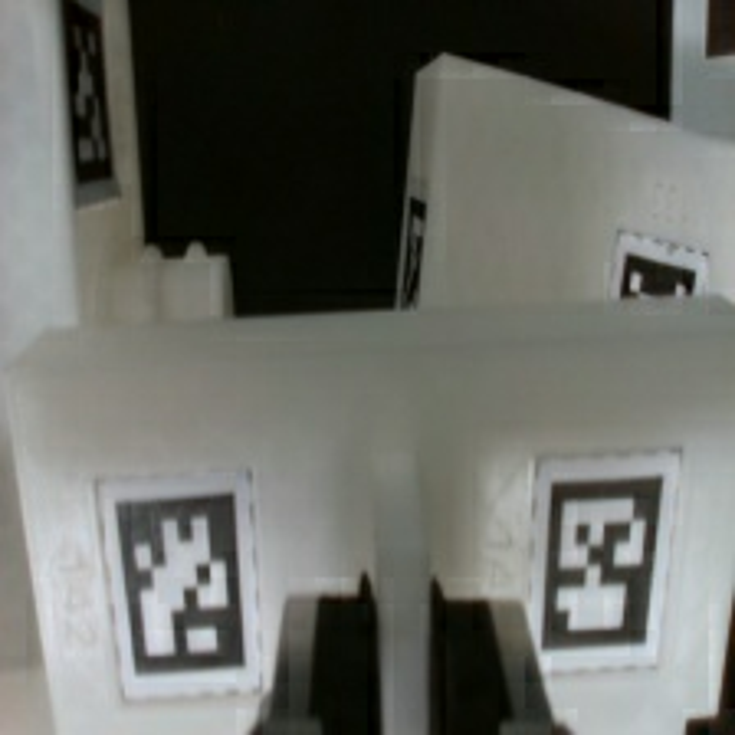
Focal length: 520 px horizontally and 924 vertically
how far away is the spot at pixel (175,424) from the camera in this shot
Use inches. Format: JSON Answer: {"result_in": 3.1}
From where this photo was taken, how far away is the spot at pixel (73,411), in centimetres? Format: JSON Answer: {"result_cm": 7.8}
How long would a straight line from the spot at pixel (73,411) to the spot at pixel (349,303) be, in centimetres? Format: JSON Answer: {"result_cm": 8.4}
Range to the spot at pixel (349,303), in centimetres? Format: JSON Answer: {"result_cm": 15.2}
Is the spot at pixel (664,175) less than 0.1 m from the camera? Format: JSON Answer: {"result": false}
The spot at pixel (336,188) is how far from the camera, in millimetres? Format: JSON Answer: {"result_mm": 147}
